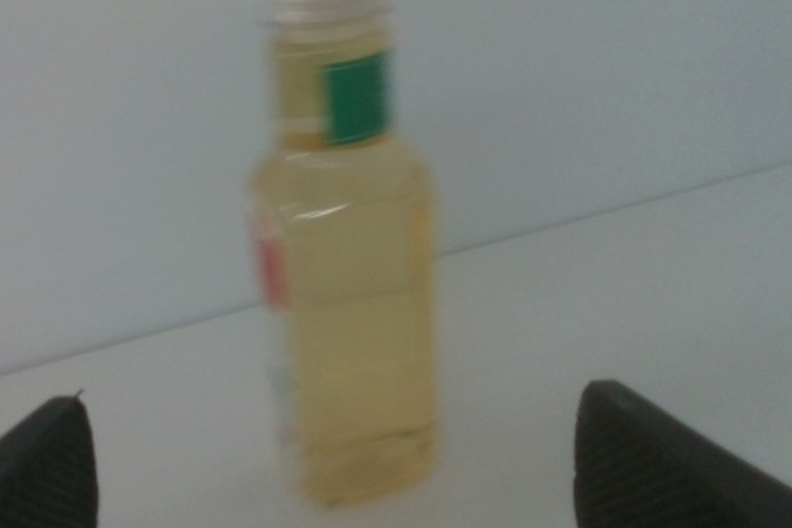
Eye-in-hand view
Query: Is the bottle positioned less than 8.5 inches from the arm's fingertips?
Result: Yes.
